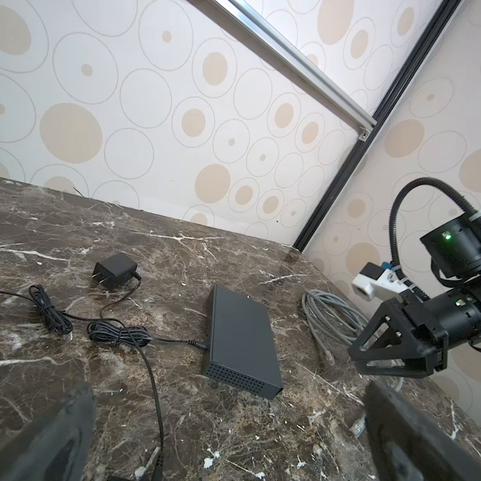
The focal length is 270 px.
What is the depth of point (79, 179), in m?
0.57
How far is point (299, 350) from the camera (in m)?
0.47
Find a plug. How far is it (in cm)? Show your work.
Location: (117, 269)
Edges: (107, 257), (121, 284)
Size in pixels = √((121 - 107)² + (284 - 257)²) = 30 px
True size ≈ 4.0 cm
Depth = focal length · true size / size in pixels = 270 · 4.0 / 30 = 36.0 cm
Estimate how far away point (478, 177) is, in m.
0.65
